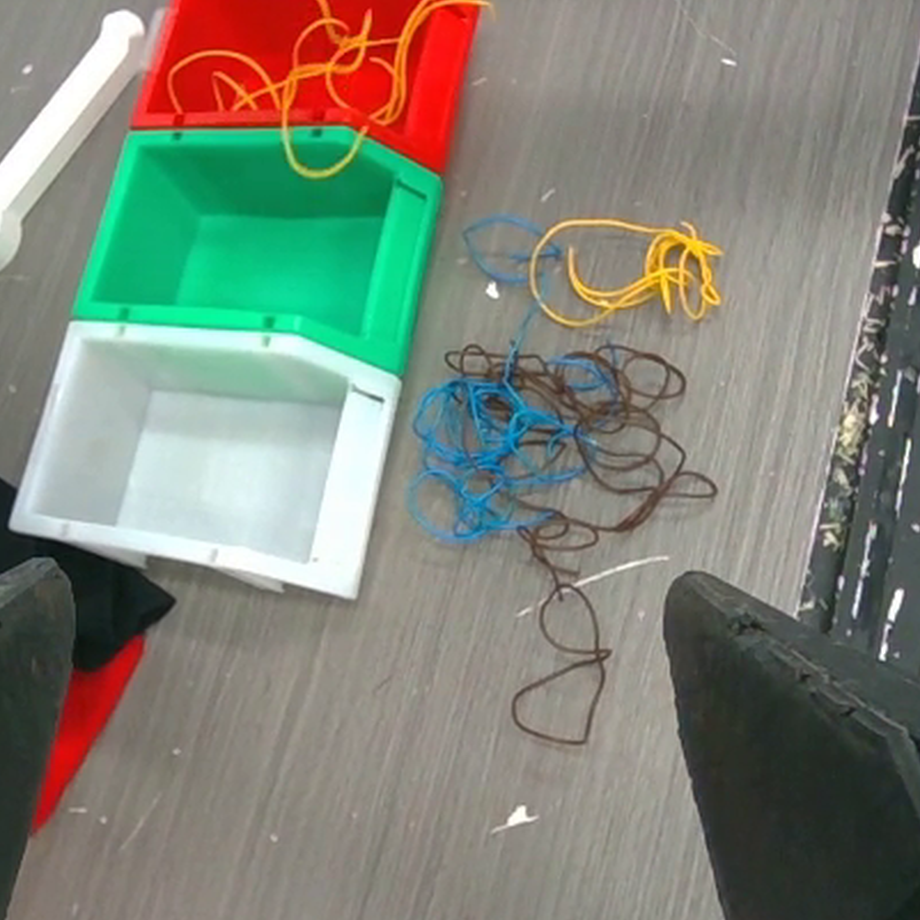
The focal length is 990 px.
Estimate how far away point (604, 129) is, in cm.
56.6
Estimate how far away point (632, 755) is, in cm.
46.3
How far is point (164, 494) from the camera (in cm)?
58.7
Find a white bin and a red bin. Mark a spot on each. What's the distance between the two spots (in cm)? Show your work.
White bin: at (207, 455), depth ≈ 58.5 cm
Red bin: at (221, 19), depth ≈ 62.3 cm
Difference across the image ≈ 27.5 cm
Depth difference = 62.3 - 58.5 = 3.8 cm
Total distance = √(difference across the image² + depth difference²) = √(27.5² + 3.8²) = 27.8 cm
